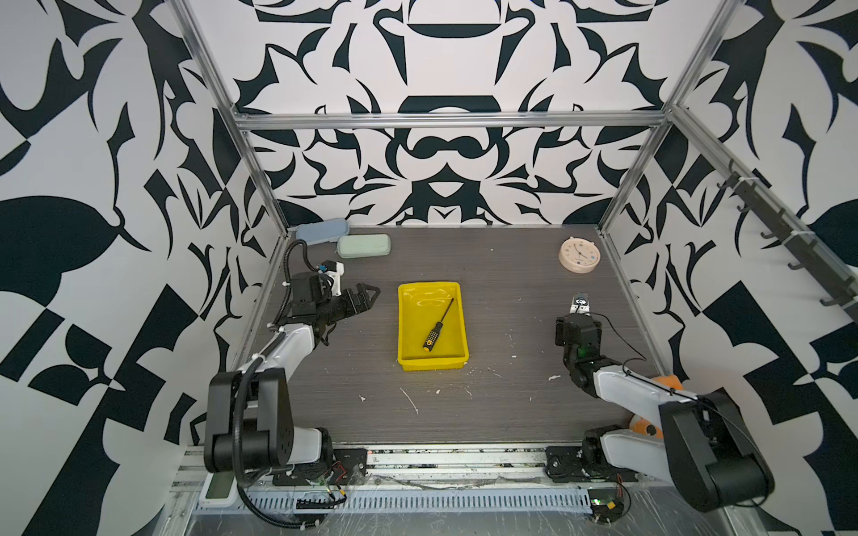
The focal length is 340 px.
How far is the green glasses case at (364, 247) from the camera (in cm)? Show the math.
Opposite edges: (337, 247), (390, 247)
Real span ≈ 18.2 cm
Apparent span = 390 − 337 = 53 px
Distance from the camera = focal length × real span ÷ apparent span = 340 × 18.2 ÷ 53 = 116.8 cm
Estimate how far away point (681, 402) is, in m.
0.472
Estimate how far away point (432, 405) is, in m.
0.847
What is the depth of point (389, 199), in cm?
119.0
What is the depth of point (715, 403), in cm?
45.7
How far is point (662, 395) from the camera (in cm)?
50.5
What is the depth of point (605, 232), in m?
1.283
